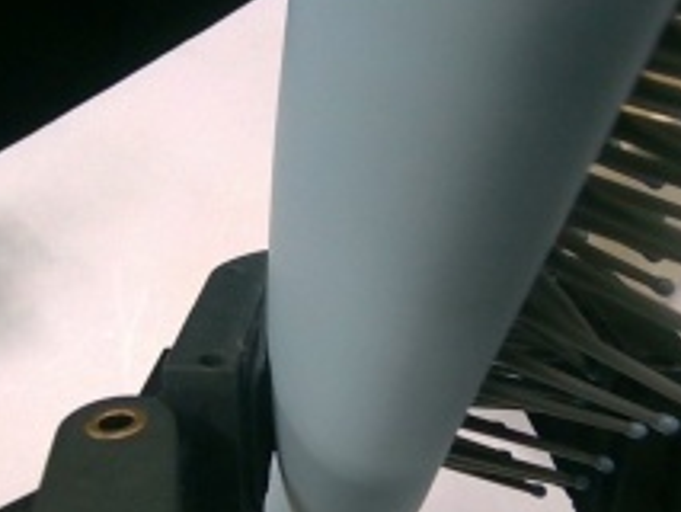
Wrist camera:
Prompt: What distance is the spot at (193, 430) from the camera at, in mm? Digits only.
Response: 76

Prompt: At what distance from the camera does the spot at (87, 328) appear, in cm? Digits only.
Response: 36.5

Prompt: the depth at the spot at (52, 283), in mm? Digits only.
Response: 399

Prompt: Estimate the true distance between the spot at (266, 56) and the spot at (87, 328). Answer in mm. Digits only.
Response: 268

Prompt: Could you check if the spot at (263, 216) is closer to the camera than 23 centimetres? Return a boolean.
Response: False

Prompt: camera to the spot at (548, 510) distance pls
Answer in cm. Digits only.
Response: 24.2

